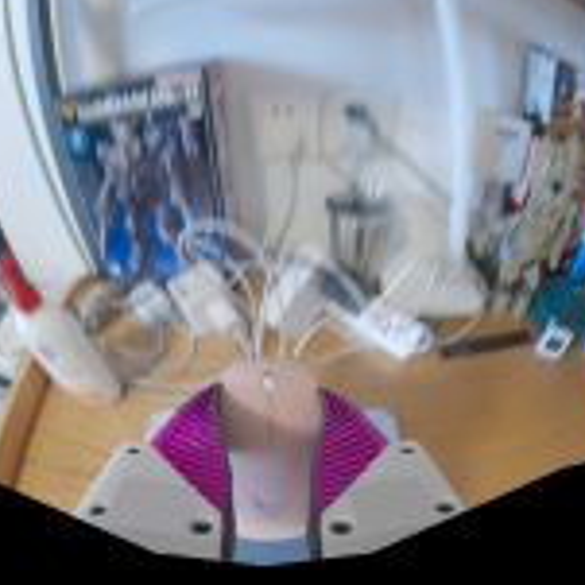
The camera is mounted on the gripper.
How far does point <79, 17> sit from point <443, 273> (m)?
0.704
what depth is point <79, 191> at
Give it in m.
0.401
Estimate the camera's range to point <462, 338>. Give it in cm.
45.6
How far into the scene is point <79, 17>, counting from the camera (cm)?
28.7
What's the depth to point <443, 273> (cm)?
51.9
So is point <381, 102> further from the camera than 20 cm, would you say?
Yes.
